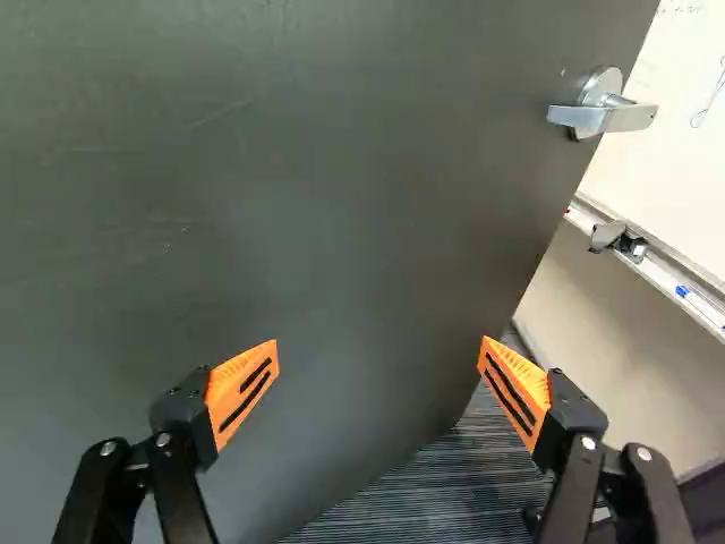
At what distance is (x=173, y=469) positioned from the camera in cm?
9.3

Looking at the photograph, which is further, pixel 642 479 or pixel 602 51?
pixel 602 51

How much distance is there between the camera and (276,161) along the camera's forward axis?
208 mm

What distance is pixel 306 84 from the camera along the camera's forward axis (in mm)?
187

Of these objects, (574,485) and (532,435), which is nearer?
(574,485)

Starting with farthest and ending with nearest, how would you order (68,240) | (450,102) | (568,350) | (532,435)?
(568,350)
(450,102)
(68,240)
(532,435)

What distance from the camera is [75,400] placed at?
0.239m

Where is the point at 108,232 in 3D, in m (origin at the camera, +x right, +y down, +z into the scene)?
(-0.182, -0.035, 0.185)

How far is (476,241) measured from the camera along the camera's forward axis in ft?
1.270

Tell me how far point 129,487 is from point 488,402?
1197 mm

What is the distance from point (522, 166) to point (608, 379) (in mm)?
947

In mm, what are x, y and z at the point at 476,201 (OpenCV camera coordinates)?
(131, -103, 338)

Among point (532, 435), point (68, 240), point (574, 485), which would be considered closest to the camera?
point (574, 485)

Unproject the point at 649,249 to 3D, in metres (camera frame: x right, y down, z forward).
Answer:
(0.720, -0.087, 0.687)

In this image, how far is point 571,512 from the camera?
81mm

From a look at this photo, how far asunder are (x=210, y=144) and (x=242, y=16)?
0.076m

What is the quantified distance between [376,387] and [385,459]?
44.9 cm

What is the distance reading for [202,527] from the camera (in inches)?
3.02

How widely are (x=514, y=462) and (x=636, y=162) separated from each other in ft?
3.234

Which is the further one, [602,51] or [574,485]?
[602,51]

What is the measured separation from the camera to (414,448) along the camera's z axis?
89.0cm

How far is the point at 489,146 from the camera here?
296 mm

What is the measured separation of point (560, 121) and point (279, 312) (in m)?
0.371
